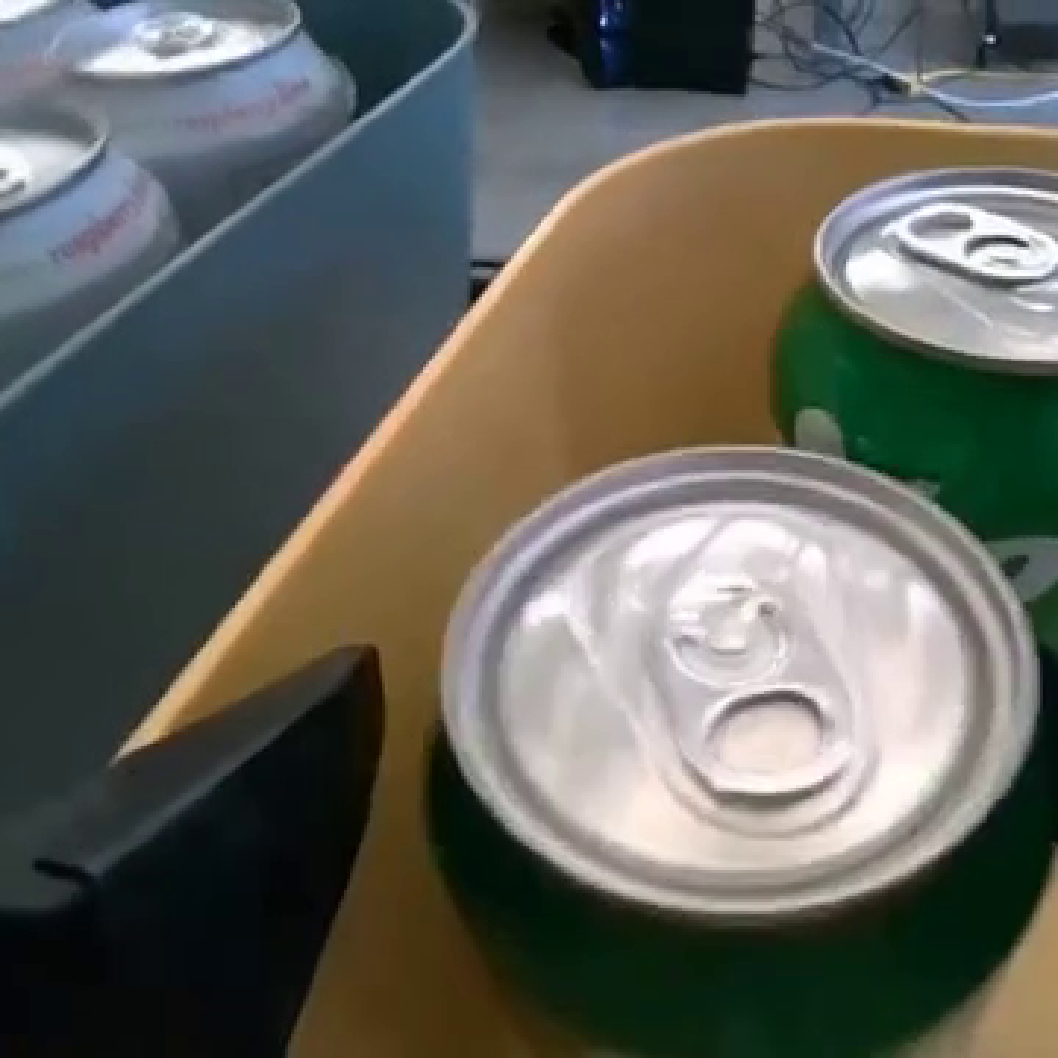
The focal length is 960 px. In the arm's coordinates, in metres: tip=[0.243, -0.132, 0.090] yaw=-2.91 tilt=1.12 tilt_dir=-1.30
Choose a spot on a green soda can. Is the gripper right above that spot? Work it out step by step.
Green soda can: at (742, 662)
Going straight down, the gripper lands at: (724, 692)
Gap right in the image ≈ 0.002 m
Gap up in the image ≈ -0.007 m (as if seen from straight overhead; perspective puts the point's pixel above the landing spot)
Image right, in the arm's axes = (cos(yaw), sin(yaw)) = (cos(-2.91), sin(-2.91)) = (-0.973, -0.230)
Image up, in the arm's axes = (-sin(yaw), cos(yaw)) = (0.230, -0.973)
Move = gap right × image right + gap up × image up = 0.002 × (-0.973, -0.230) + (-0.007) × (0.230, -0.973) = (-0.004, 0.006) m
Target = tip + move = (0.243, -0.132) + (-0.004, 0.006) = (0.239, -0.126) m
Distance to move = √((-0.004)² + 0.006²) = 0.007 m
Lined up (within 0.02 m)? 0.007 < 0.02, so yes
